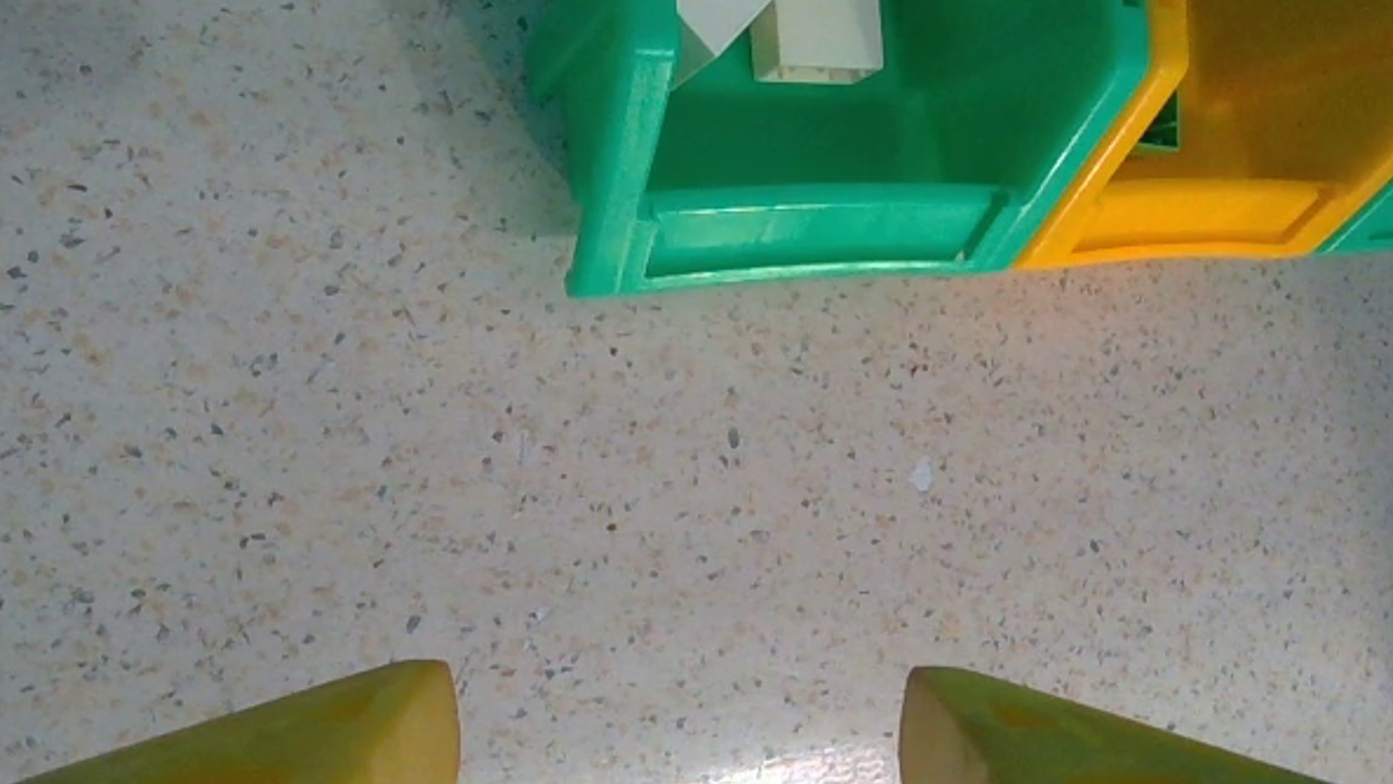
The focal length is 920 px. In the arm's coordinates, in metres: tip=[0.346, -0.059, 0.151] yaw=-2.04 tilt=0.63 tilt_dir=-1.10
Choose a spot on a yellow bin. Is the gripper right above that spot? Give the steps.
Yellow bin: pixel (1300, 88)
Going straight down, the gripper lands at: (454, 529)
Gap right in the picture ≈ 0.249 m
Gap up in the picture ≈ 0.128 m
Picture right, in the arm's axes = (cos(yaw), sin(yaw)) = (cos(-2.04), sin(-2.04)) = (-0.452, -0.892)
Picture up, in the arm's axes = (-sin(yaw), cos(yaw)) = (0.892, -0.452)
Move = gap right × picture right + gap up × picture up = 0.249 × (-0.452, -0.892) + 0.128 × (0.892, -0.452) = (0.002, -0.280) m
Target = tip + move = (0.346, -0.059) + (0.002, -0.280) = (0.348, -0.339) m
Length of the move = √(0.002² + (-0.280)²) = 0.280 m
Lined up (within 0.02 m)? 0.280 ≥ 0.02, so no
